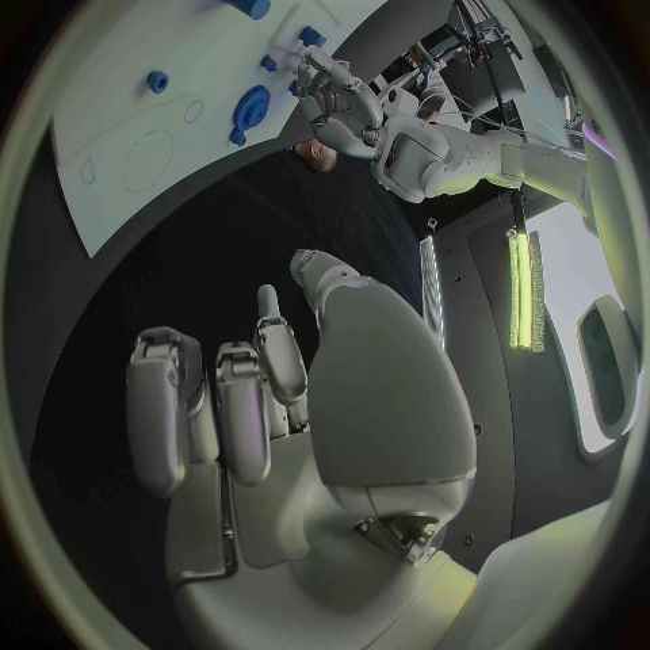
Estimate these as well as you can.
- depth at pixel column 253, row 130 (cm): 24
- pixel column 186, row 191 camera depth (cm): 22
- lens-to-pixel column 263, row 130 distance (cm): 26
- camera proximity pixel column 190, row 186 vs pixel column 279, row 126: pixel column 190, row 186
- pixel column 272, row 142 distance from viewpoint (cm): 35
- pixel column 298, row 121 depth (cm): 36
- d(pixel column 272, row 142, pixel column 186, row 191) (cm): 25
